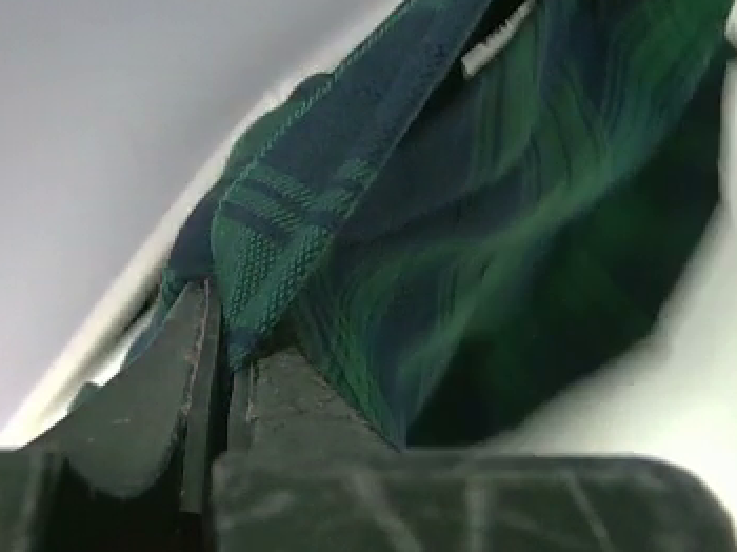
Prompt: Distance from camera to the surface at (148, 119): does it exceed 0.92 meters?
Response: No.

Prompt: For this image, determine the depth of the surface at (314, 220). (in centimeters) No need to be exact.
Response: 13 centimeters.

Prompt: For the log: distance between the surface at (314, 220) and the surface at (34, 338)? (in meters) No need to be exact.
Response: 0.48 meters.

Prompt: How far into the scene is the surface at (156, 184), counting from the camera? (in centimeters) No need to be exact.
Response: 57 centimeters.

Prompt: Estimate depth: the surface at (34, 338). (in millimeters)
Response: 548 millimeters.

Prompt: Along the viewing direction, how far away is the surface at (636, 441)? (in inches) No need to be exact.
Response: 18 inches.

